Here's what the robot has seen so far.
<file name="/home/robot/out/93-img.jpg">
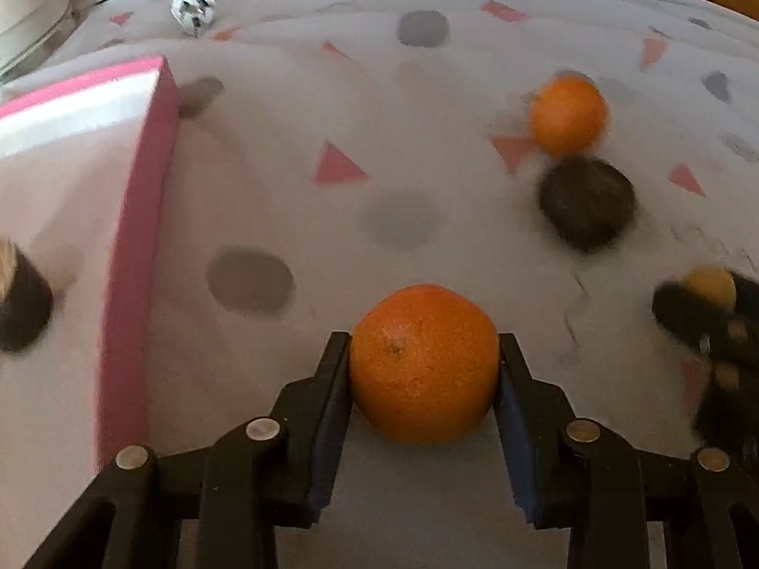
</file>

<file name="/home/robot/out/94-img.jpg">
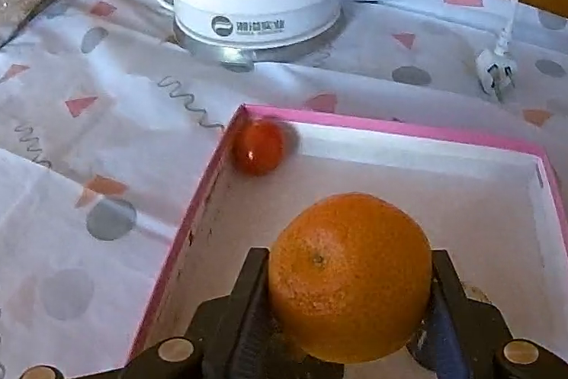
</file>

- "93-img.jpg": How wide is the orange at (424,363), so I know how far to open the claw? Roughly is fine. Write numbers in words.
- four centimetres
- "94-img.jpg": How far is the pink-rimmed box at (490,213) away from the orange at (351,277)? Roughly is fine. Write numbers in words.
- eighteen centimetres
